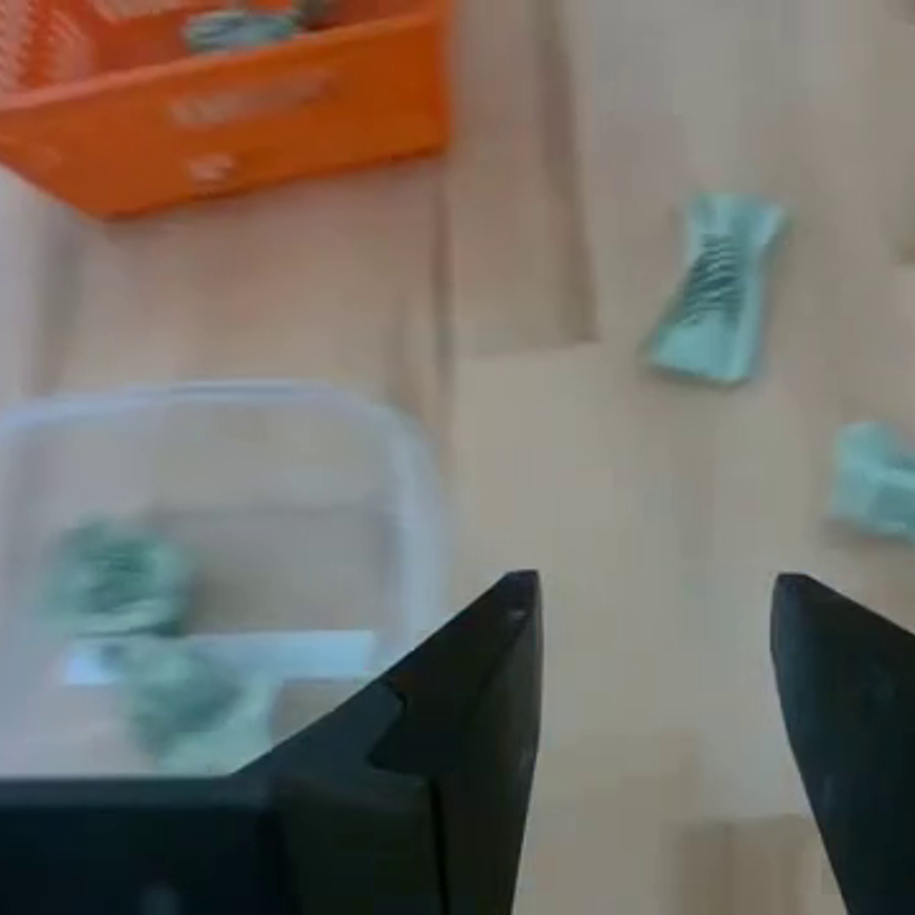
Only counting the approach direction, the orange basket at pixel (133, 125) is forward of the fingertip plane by 149 mm.
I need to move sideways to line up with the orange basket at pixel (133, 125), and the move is 136 mm left.
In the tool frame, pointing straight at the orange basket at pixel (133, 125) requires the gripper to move up.
